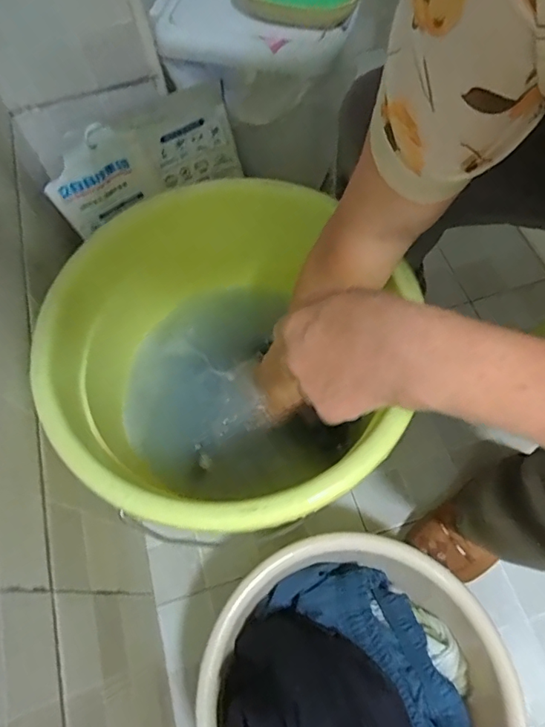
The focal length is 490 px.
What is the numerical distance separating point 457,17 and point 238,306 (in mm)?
403

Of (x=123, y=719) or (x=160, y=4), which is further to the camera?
(x=160, y=4)

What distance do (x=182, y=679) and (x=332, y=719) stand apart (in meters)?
0.230

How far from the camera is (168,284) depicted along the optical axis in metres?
0.547

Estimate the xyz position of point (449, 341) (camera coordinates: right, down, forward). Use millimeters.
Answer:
(90, -11, 249)

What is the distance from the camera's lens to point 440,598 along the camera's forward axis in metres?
0.559

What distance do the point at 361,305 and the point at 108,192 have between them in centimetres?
53.7

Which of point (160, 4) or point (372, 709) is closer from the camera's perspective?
point (372, 709)

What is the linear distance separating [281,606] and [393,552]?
143 millimetres

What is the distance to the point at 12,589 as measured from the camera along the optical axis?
1.117 ft

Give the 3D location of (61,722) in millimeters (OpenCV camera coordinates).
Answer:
(-152, 258, 351)

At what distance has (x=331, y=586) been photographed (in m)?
0.567

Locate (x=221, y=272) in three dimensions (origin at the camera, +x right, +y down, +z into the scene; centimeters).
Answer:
(-5.9, -10.6, 57.0)

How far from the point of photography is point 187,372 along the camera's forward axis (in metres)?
0.592

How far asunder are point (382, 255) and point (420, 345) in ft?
0.600

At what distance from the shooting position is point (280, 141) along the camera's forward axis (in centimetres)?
64.5

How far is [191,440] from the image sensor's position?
0.572m

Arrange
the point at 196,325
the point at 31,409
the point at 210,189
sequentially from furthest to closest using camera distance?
1. the point at 196,325
2. the point at 210,189
3. the point at 31,409

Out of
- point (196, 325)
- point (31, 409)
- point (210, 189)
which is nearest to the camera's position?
point (31, 409)

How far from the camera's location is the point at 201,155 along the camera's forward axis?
0.711m

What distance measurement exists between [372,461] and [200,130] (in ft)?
1.740

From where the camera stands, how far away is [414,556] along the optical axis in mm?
555
